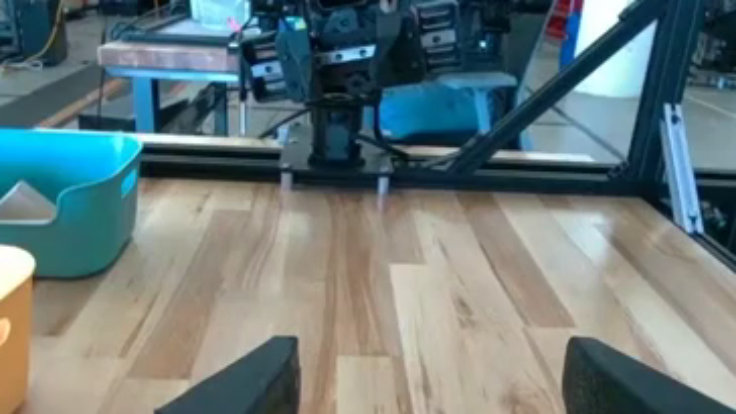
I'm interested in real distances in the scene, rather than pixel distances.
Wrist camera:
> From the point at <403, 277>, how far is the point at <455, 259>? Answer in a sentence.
A straight line from the point at <403, 277> to the point at <455, 259> would be 6.1 centimetres long.
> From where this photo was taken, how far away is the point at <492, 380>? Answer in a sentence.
The point at <492, 380> sits 40.6 centimetres from the camera.
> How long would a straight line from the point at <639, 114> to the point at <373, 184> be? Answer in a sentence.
The point at <639, 114> and the point at <373, 184> are 31.7 centimetres apart.
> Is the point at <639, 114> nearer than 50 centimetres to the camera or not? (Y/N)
N
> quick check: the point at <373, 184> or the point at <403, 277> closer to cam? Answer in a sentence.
When the point at <373, 184> and the point at <403, 277> are compared by distance to the camera, the closer is the point at <403, 277>.
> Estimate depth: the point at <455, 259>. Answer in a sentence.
The distance from the camera to the point at <455, 259> is 57.3 centimetres.
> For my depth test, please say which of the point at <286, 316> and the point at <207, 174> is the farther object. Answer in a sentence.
Of the two, the point at <286, 316> and the point at <207, 174>, the farther is the point at <207, 174>.
